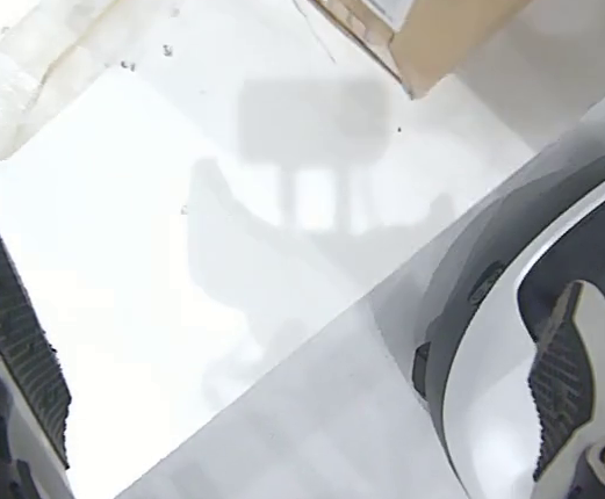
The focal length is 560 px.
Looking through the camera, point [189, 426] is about 11 in away.
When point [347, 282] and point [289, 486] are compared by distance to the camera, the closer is point [347, 282].
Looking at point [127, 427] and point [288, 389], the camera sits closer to point [127, 427].
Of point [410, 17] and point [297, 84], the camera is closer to point [410, 17].
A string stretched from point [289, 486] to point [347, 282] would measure 31 in.
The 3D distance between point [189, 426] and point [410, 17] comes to 8 in.
